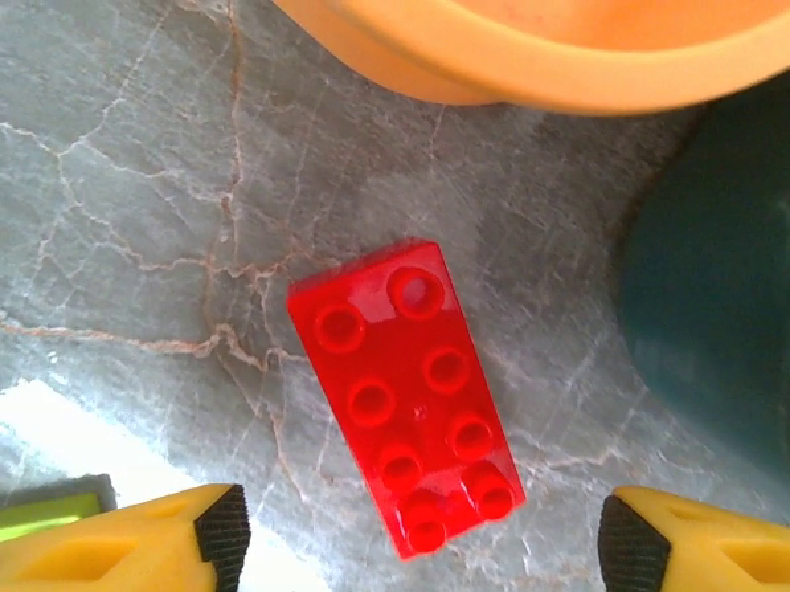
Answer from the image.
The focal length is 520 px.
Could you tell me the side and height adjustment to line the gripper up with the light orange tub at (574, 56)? Right by 1.5 cm, up by 7.3 cm
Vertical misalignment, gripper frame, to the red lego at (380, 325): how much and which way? Up by 2.7 cm
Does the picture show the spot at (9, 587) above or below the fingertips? Below
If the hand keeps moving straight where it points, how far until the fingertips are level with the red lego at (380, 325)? 2.2 cm
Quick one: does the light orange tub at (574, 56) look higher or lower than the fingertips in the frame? Higher
